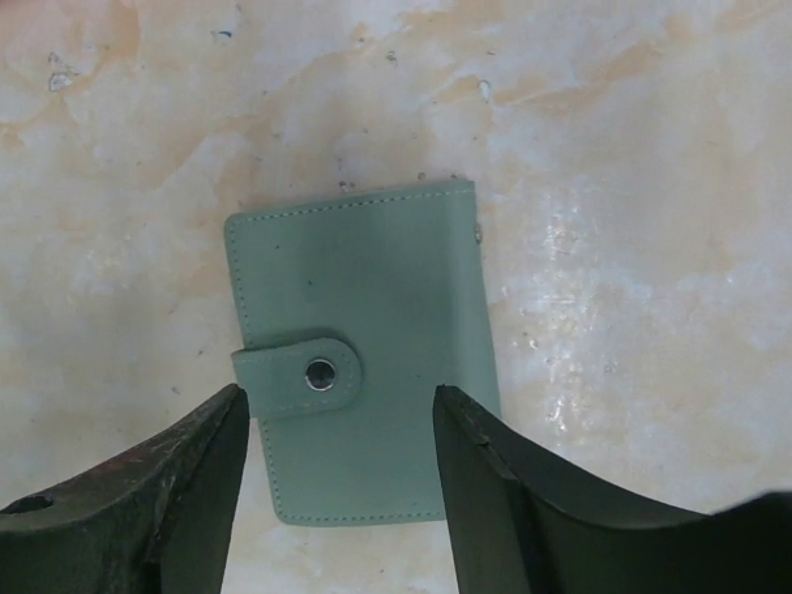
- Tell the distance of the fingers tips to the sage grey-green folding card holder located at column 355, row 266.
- 4.3 centimetres
